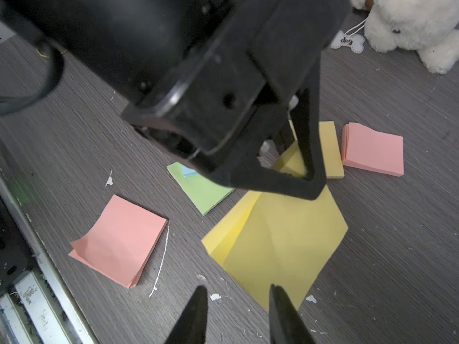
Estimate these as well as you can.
Tell me: does a rightward step of the gripper take it toward the pink page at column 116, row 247? Write 1 for yes and 0 for no. -> 0
Compared to the bone-shaped tag, is the pink page down or up on screen? -> Down
To place the pink page at the bone-shaped tag, which direction across the image would it travel, left or right? -> Right
If we drive the gripper forward 30 inches, do the fingertips stop short of the point where they'd be even with the bone-shaped tag? Write 1 for yes and 0 for no. -> 0
